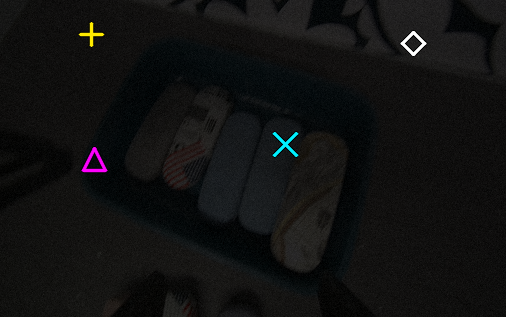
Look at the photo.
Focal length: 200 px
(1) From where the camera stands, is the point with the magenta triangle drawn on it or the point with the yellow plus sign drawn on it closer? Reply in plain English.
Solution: The point with the magenta triangle drawn on it is in front.
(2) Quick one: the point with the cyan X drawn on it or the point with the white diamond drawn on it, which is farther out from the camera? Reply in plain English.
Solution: I think the point with the white diamond drawn on it.
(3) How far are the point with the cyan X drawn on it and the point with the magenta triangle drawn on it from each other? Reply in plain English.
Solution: ~259 mm
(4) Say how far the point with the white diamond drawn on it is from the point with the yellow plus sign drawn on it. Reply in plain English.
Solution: Somewhere around 636 mm.
